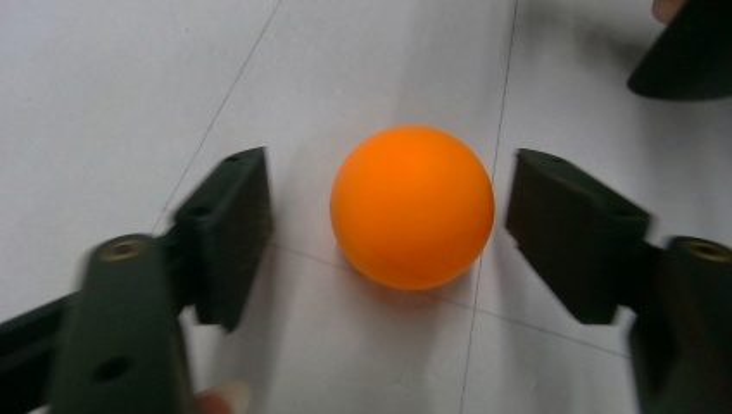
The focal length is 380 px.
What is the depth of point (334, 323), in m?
0.100
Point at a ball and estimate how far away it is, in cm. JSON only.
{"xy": [413, 207], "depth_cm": 7.8}
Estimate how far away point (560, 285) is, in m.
0.078
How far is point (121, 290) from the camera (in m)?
0.055
